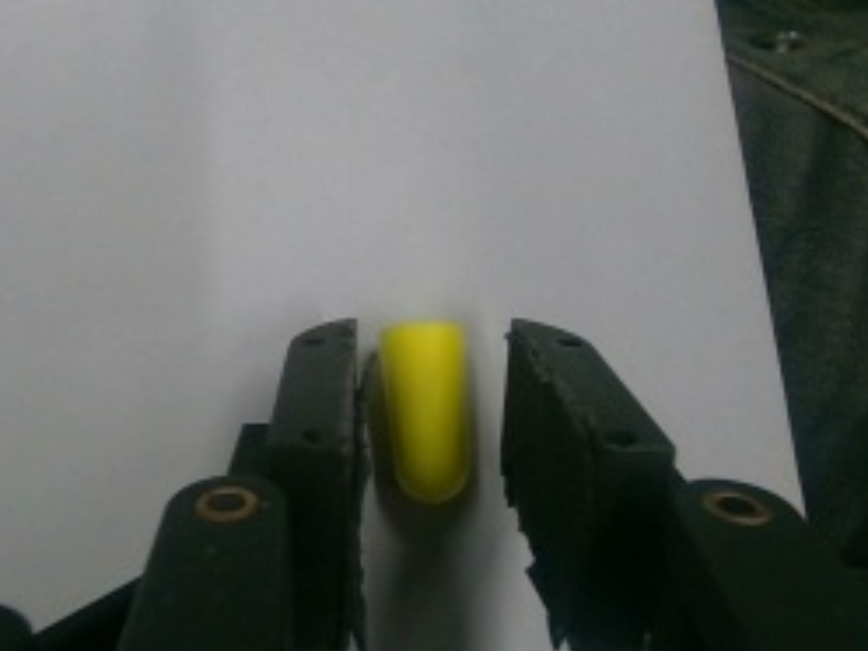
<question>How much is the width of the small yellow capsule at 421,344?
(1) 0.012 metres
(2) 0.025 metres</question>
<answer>(1) 0.012 metres</answer>
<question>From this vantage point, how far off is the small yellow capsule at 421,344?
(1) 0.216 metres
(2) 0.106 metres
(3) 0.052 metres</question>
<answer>(2) 0.106 metres</answer>
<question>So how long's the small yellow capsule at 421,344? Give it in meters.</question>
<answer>0.025 metres</answer>
